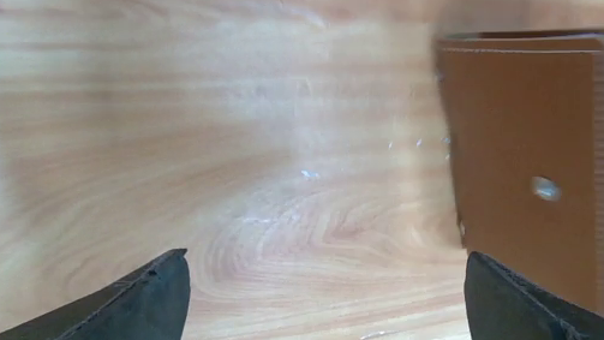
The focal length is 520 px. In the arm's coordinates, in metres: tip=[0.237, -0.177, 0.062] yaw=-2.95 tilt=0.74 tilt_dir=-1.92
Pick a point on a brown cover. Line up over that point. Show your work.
Brown cover: at (527, 96)
Where the gripper would land: (259, 207)
Gap right in the image ≈ 0.085 m
Gap up in the image ≈ 0.045 m
Image right, in the arm's axes = (cos(yaw), sin(yaw)) = (cos(-2.95), sin(-2.95)) = (-0.982, -0.190)
Image up, in the arm's axes = (-sin(yaw), cos(yaw)) = (0.190, -0.982)
Move = gap right * image right + gap up * image up = 0.085 * (-0.982, -0.190) + 0.045 * (0.190, -0.982) = (-0.075, -0.060) m
New position = tip + move = (0.237, -0.177) + (-0.075, -0.060) = (0.162, -0.237) m
Distance to move = sqrt((-0.075)^2 + (-0.060)^2) = 0.096 m
Already lined up (within 0.02 m)? 0.096 >= 0.02, so no
